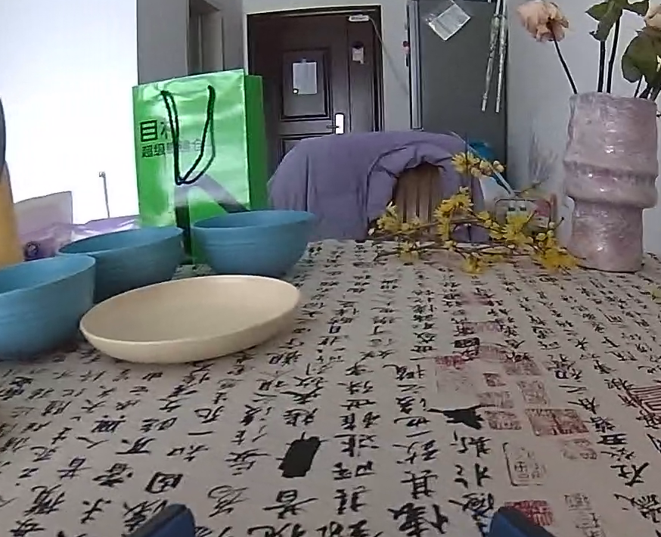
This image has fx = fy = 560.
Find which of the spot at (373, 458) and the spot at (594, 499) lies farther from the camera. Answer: the spot at (373, 458)
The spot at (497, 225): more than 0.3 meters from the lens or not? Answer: yes
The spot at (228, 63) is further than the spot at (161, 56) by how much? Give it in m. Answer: around 1.365 meters
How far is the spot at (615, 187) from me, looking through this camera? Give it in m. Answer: around 0.667 meters
